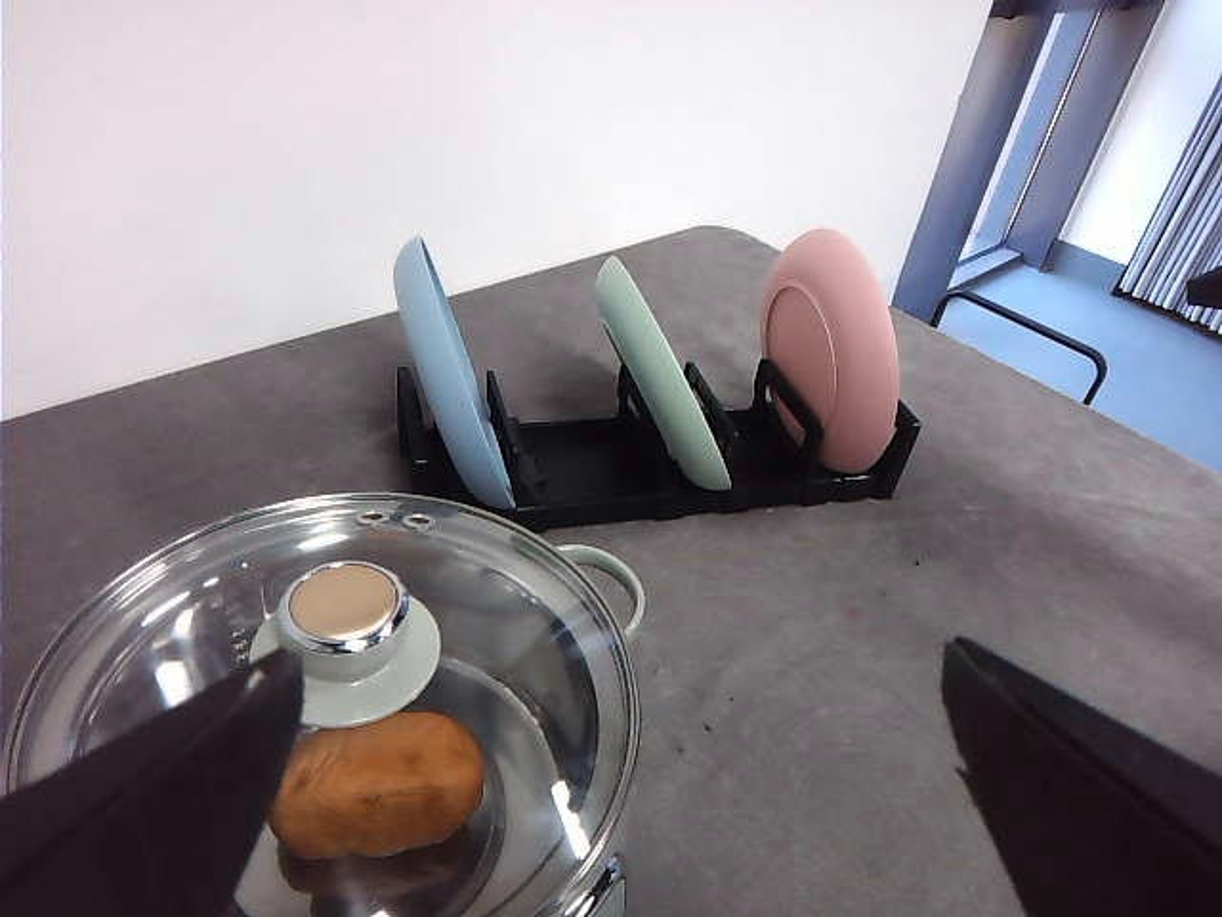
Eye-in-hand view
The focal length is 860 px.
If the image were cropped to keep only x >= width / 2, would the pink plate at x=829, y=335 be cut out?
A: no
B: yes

A

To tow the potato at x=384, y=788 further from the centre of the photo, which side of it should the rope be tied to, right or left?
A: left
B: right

A

